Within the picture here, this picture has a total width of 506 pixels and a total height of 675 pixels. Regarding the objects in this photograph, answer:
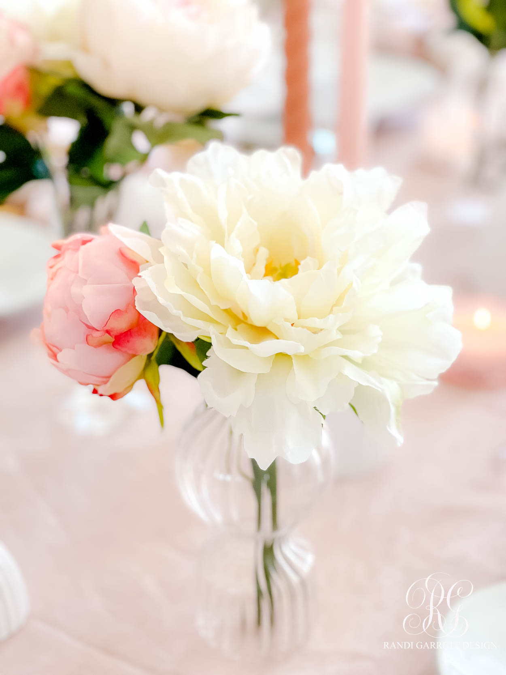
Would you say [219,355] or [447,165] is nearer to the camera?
[219,355]

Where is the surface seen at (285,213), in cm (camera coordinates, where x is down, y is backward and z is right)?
(-6, -30, 1)

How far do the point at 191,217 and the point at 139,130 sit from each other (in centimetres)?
20

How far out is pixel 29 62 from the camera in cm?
46

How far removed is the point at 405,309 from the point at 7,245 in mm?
591

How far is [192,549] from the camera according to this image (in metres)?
0.47

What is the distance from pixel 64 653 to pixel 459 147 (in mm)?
861

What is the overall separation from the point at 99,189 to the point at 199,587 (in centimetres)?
28

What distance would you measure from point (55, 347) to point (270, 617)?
0.70ft

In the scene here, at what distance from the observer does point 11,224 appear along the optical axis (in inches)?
30.5

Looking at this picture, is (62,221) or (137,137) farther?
(137,137)

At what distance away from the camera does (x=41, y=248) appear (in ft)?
2.46

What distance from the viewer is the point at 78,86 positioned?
447 mm

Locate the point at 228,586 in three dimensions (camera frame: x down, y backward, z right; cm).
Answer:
(15, -40, -1)

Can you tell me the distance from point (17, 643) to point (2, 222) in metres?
0.52

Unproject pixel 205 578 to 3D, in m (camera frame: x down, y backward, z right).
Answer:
(0.15, -0.41, -0.03)

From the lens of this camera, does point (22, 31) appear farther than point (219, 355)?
Yes

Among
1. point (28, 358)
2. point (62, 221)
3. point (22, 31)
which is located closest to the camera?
point (22, 31)

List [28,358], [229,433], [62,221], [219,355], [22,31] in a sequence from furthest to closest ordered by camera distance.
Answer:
[28,358] → [62,221] → [22,31] → [229,433] → [219,355]

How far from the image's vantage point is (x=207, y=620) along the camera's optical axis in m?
0.40

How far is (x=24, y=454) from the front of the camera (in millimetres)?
544

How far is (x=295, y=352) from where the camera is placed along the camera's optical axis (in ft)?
0.85

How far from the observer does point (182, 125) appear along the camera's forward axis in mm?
453
